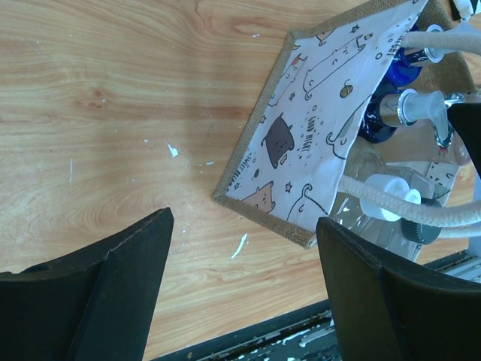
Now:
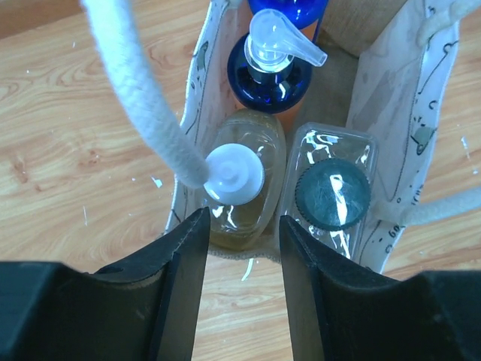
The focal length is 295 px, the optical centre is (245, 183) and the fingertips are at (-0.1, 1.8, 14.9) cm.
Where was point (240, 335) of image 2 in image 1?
[219, 306]
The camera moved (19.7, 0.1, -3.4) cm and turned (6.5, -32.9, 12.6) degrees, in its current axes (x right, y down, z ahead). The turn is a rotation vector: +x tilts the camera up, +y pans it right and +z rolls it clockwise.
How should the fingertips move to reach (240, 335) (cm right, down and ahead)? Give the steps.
Same point in image 1: (219, 306)
Lens distortion: small
Without the rotation = (219, 306) rotated by (-6.5, 32.9, -12.6) degrees = (445, 354)
Parallax in x = 445 - 240 = 205 px
Pixels from centre = 445 - 245 = 200 px
Depth = (focal length * move right - pixels from centre * move ahead) / parallax = (295 * 19.7 - 200 * (-3.4)) / 205 = (5811.5 - (-680)) / 205 = 6491.5 / 205 = 31.7 cm
Right of the camera ~ -0.5 cm
Down from the camera ~ 16.6 cm
From the fingertips = (right, down, depth) - fingertips = (-0.5, 16.6, 31.7) - (-0.1, 1.8, 14.9) = (-0.4, 14.8, 16.8) cm
Between the fingers? no
